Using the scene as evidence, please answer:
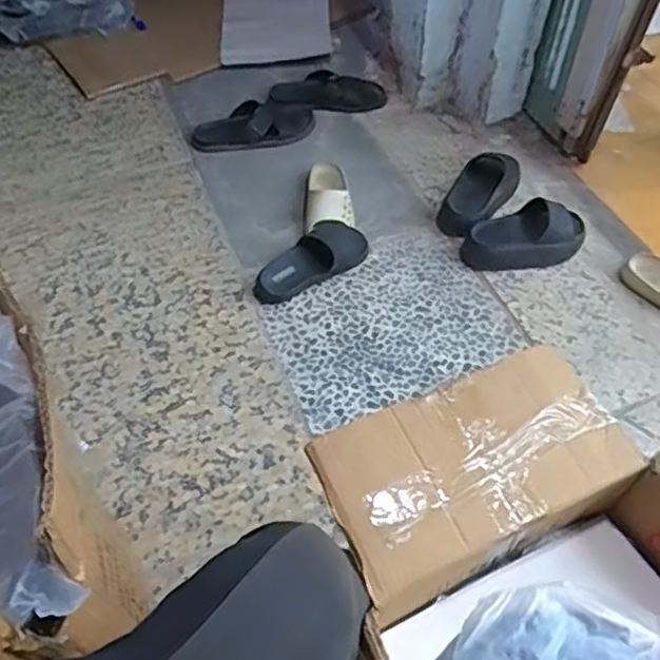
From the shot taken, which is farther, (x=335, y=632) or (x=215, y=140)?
(x=215, y=140)

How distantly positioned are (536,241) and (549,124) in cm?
40.8

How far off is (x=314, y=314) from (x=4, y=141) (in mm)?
842

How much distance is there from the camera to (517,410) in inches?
25.01

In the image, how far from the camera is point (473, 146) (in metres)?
1.467

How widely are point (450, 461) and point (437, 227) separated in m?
0.772

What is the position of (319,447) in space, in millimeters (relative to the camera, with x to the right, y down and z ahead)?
(-9, 107, 598)

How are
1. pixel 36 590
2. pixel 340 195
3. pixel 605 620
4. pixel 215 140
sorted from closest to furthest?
pixel 605 620, pixel 36 590, pixel 340 195, pixel 215 140

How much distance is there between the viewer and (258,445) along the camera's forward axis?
1014mm

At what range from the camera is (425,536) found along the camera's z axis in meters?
0.573

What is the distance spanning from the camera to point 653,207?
4.350ft

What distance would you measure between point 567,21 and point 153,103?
934 mm

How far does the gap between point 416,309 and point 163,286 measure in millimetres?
464

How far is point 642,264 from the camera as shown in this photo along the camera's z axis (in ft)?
3.898

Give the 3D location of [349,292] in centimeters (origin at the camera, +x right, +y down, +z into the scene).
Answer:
(3.6, -6.8, 120.0)

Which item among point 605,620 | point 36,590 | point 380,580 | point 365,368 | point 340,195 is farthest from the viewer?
point 340,195

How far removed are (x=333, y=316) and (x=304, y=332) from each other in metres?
0.062

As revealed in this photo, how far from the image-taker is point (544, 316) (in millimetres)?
1160

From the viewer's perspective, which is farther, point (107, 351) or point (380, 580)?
point (107, 351)

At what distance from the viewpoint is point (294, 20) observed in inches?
68.81

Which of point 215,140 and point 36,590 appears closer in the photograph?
point 36,590

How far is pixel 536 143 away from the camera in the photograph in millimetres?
1446

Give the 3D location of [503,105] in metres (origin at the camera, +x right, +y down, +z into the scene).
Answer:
(0.381, -0.493, 1.448)
